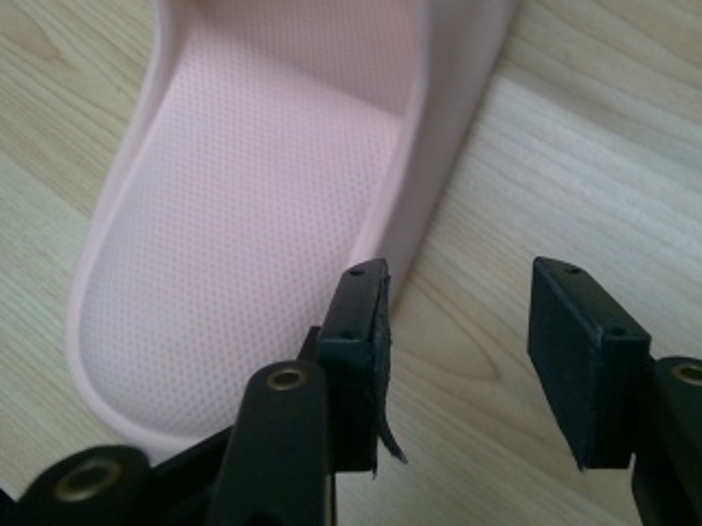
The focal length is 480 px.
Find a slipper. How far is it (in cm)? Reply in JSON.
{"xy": [310, 95], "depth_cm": 13.4}
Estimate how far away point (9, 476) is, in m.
0.150
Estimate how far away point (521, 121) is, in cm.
15.6
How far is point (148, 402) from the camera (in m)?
0.119
